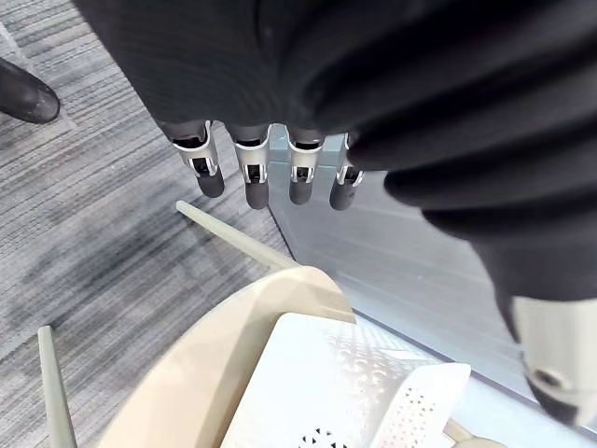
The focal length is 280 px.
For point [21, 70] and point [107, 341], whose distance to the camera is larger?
point [107, 341]
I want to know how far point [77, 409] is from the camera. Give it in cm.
59.2
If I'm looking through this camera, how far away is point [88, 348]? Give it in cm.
57.6
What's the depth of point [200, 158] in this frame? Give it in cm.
12.9
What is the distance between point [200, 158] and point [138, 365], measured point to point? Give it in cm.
70.5
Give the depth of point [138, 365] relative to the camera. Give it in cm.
65.0
